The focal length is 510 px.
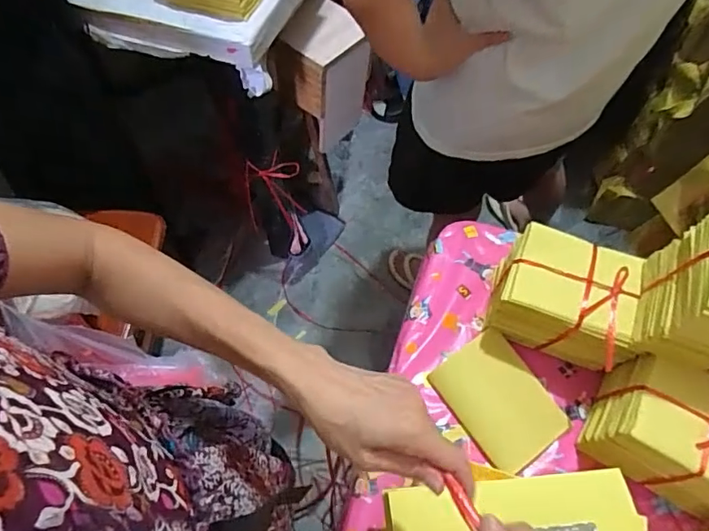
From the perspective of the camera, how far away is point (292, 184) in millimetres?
1608

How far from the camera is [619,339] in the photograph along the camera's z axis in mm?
590

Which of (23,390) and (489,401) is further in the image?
(489,401)

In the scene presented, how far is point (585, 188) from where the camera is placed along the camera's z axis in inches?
68.70

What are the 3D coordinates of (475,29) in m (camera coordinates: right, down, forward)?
(0.169, -0.332, 0.722)

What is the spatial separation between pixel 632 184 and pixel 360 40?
0.94 meters

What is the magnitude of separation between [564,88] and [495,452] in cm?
51.7

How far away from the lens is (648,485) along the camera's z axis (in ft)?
2.06

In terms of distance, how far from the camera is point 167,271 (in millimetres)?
398

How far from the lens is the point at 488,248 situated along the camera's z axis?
787 millimetres

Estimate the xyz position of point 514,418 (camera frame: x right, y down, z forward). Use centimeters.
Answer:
(20.5, 19.8, 66.4)

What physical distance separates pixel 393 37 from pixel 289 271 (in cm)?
104.9

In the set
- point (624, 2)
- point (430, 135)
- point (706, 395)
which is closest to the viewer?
point (706, 395)

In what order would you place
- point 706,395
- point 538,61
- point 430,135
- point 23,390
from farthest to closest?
point 430,135 > point 538,61 > point 706,395 > point 23,390

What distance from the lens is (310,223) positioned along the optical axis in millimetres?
1665

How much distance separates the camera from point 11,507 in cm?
19.9

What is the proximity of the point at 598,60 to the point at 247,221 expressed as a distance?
1.22 meters

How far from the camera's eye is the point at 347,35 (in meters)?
1.13

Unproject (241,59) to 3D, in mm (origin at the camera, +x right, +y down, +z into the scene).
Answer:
(-211, -382, 931)

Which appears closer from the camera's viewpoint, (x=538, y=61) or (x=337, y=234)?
(x=538, y=61)

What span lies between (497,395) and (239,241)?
1.21 meters

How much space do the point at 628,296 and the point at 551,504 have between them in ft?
0.87

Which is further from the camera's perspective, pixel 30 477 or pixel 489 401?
pixel 489 401
